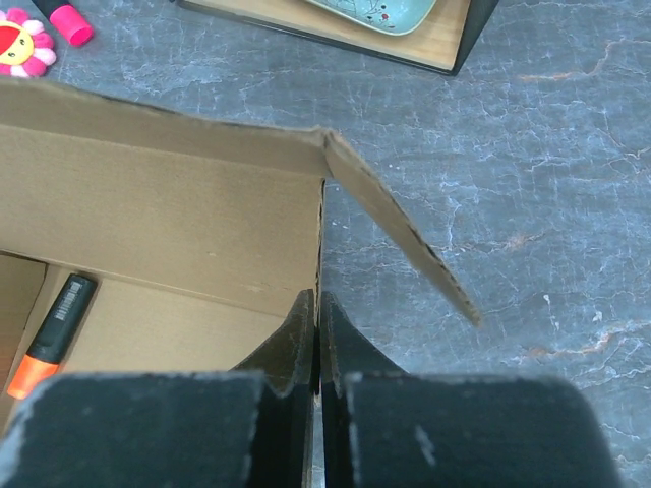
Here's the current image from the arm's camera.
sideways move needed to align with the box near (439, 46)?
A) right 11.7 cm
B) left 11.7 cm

A

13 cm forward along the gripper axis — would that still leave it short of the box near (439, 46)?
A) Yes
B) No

A

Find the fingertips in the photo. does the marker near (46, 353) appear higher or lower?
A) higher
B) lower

B

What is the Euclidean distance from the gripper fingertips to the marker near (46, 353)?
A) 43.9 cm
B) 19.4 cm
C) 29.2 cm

C

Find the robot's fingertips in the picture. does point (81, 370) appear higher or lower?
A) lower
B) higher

A

